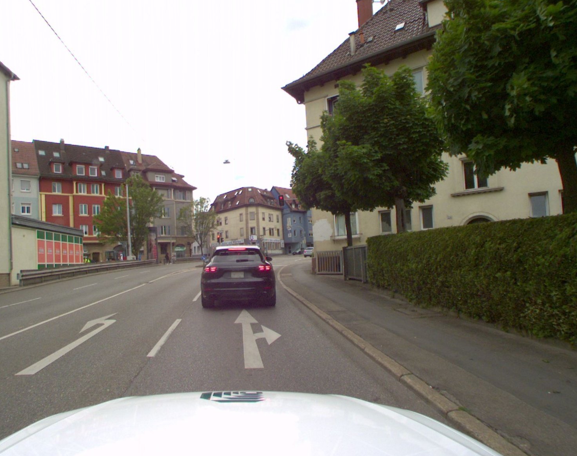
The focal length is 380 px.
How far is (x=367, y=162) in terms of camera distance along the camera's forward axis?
9.06 metres

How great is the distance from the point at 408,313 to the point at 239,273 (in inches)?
150

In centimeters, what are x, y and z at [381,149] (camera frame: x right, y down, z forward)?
(201, -176, 934)

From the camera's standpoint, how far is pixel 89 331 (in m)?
6.77

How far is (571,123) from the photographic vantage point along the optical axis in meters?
5.30

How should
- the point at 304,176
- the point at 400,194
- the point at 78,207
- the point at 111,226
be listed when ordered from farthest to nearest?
the point at 78,207, the point at 111,226, the point at 304,176, the point at 400,194

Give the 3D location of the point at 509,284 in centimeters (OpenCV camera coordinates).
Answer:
(295, 78, 579)

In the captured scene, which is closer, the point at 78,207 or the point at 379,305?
the point at 379,305

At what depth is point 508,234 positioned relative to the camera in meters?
5.81

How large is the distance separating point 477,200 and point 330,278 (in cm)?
660

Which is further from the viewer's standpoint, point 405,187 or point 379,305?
point 405,187

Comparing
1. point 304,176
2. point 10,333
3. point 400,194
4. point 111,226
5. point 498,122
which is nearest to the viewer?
point 498,122

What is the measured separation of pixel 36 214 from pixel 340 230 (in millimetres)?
51474

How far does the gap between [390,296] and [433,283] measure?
2.36m

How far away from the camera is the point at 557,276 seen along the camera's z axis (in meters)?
5.03

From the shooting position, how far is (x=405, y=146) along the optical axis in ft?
30.3

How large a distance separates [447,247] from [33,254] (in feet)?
79.4

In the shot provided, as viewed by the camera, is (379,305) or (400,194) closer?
(379,305)

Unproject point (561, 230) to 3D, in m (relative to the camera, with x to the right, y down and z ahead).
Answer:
(3.07, 0.05, 5.00)

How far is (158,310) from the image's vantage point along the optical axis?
368 inches

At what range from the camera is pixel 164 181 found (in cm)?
6768

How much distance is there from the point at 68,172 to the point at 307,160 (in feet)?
185

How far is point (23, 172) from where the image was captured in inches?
2015
